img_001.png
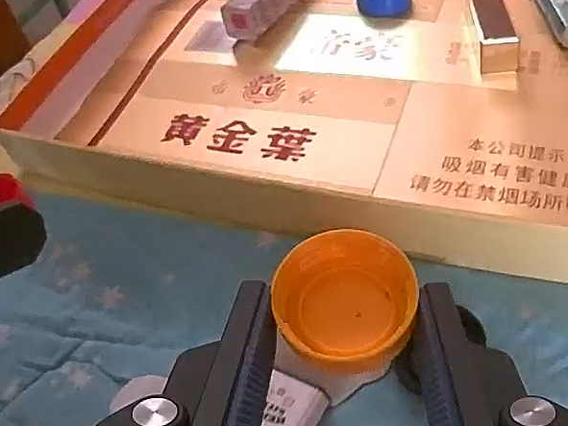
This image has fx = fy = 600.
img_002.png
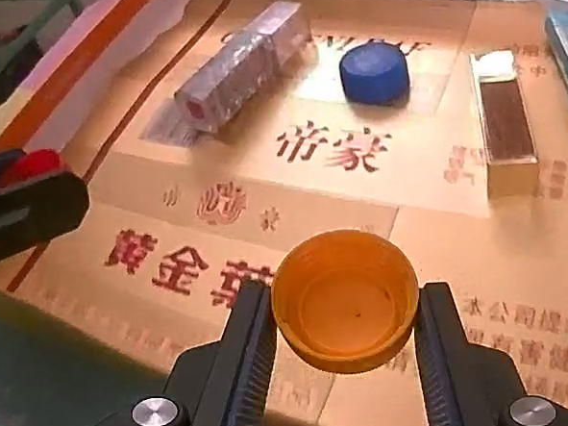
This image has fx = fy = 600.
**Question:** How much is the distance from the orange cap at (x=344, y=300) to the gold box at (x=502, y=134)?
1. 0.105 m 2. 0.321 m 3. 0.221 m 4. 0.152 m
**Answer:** 1

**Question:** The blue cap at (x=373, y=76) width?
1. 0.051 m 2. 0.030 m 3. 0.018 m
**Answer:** 2

